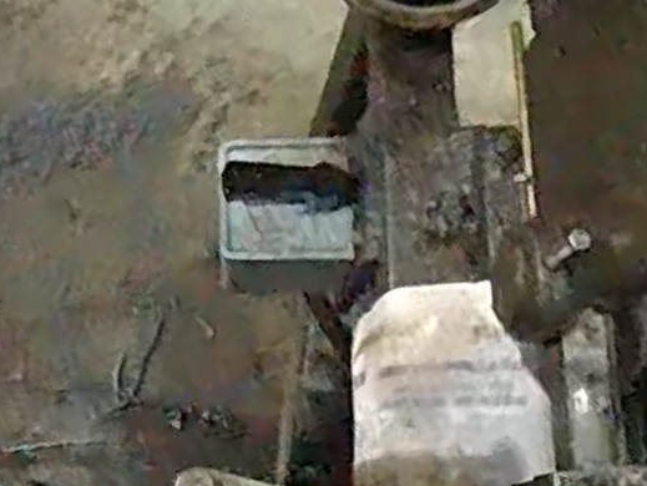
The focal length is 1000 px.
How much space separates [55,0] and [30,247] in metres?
0.367

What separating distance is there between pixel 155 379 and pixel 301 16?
0.579 meters

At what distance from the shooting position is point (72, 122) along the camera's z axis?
55.94 inches

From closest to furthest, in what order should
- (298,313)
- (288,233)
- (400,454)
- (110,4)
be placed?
1. (400,454)
2. (288,233)
3. (298,313)
4. (110,4)

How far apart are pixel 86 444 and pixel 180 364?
0.543 ft

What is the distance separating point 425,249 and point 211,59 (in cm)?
88.3

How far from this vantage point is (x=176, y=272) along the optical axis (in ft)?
4.429

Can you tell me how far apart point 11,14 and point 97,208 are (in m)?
0.318

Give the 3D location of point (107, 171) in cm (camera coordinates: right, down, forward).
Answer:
(-30.8, -10.3, 141.5)

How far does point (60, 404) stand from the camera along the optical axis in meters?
1.311

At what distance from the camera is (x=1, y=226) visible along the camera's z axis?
139.0cm

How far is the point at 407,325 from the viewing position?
633mm

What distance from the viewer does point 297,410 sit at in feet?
3.436

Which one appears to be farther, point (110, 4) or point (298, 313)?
point (110, 4)

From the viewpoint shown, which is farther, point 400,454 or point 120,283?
point 120,283

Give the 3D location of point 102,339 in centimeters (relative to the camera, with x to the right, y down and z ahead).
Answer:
(-30.0, 13.2, 134.0)

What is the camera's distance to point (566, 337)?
513 millimetres

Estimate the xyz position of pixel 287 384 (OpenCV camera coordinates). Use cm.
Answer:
(-3.8, 14.9, 105.1)

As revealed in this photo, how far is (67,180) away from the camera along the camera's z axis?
1407 mm

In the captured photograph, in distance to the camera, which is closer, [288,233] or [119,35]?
[288,233]

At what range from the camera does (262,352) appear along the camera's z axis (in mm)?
1331

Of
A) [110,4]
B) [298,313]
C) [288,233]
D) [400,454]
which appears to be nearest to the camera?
[400,454]

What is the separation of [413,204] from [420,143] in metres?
0.042
